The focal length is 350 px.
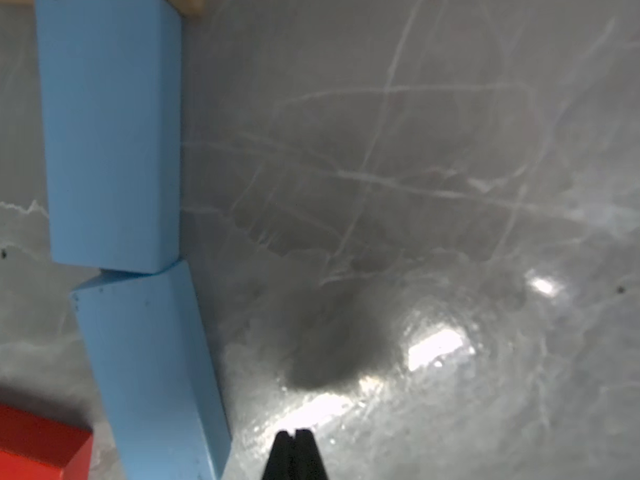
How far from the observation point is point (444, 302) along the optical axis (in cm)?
10.5

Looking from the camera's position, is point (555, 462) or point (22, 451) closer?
point (22, 451)

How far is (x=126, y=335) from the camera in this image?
89 millimetres

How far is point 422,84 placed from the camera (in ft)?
0.31

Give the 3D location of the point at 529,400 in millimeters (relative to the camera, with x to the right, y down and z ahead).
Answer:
(61, 44, 112)

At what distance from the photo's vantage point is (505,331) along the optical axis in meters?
0.11

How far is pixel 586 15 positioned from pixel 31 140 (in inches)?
5.70

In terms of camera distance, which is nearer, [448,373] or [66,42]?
[66,42]

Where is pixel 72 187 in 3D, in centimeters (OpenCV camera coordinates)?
(-6.1, -1.2, 8.1)

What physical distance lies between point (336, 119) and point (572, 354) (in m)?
0.09

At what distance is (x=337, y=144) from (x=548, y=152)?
0.172 ft

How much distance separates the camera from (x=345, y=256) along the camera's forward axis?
10.2cm

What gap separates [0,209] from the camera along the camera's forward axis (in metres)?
0.09

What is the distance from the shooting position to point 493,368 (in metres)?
0.11

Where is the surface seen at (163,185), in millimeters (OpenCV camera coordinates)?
(-39, -13, 84)

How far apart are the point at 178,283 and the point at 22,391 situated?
7.2 centimetres

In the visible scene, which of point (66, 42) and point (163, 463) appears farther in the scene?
point (163, 463)

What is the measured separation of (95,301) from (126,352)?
0.01m

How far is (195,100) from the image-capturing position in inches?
3.62

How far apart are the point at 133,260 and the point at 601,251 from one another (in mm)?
122

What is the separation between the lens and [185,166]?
0.311 ft
